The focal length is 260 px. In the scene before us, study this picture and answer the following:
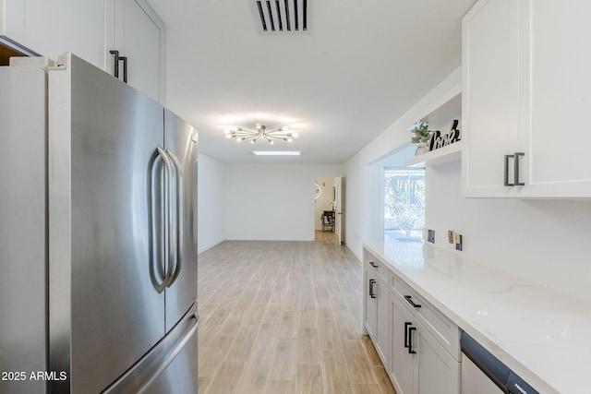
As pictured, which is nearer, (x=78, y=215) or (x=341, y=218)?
(x=78, y=215)

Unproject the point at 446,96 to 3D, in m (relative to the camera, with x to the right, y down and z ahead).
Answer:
(1.06, -0.71, 1.82)

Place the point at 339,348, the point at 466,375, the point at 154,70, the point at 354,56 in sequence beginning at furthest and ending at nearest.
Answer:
1. the point at 339,348
2. the point at 354,56
3. the point at 154,70
4. the point at 466,375

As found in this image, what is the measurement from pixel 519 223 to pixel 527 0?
1.17 metres

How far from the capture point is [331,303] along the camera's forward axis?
11.2 feet

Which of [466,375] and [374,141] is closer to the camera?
[466,375]

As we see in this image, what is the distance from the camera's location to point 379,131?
4.14 metres

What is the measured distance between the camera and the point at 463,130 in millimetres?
1524

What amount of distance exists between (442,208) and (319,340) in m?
1.73

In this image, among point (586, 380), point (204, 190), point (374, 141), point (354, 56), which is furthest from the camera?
point (204, 190)

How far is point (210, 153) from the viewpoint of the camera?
646cm

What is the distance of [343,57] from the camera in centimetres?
195

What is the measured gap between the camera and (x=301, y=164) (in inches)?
328

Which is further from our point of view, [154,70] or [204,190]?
[204,190]

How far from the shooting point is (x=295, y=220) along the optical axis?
8344mm

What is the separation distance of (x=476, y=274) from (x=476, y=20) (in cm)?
145

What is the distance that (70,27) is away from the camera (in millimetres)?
938

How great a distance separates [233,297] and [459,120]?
3.32m

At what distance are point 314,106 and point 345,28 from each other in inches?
55.0

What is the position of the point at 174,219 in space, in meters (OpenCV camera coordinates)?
(-0.48, 0.09, 1.04)

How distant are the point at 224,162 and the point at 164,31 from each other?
261 inches

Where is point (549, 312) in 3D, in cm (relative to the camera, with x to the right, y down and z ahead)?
(106, 48, 108)

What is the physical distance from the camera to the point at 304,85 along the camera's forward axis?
2436 millimetres
